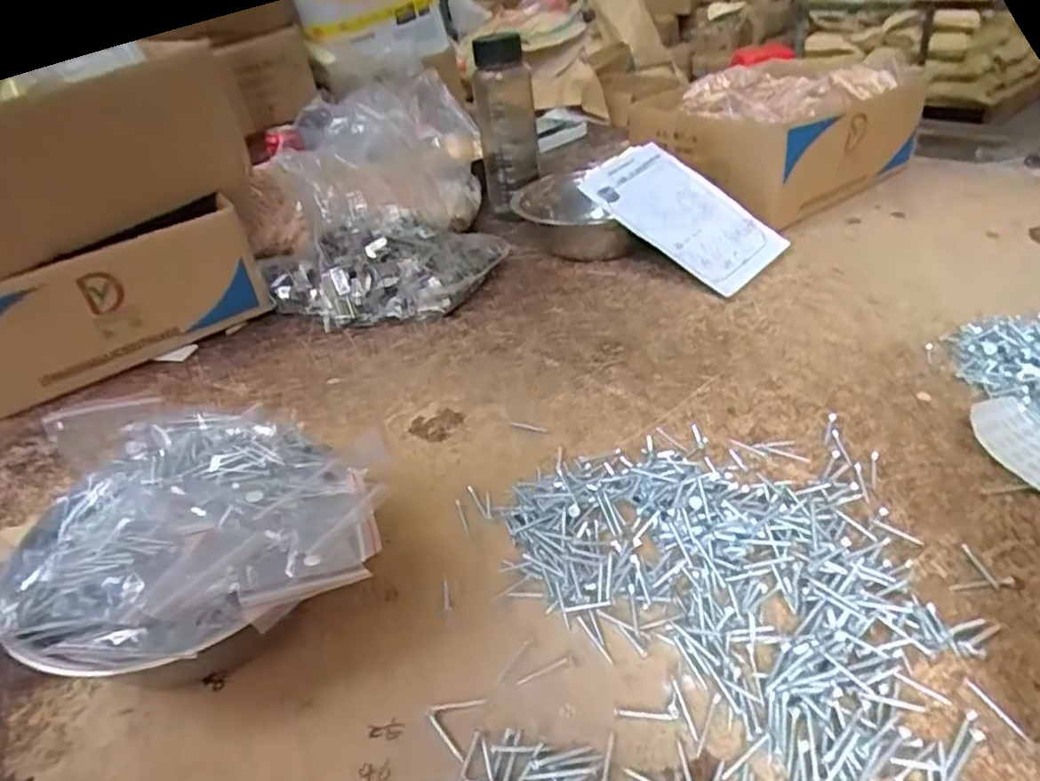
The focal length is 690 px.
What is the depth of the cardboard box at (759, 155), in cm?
93.3
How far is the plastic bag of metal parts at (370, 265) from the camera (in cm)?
80.4
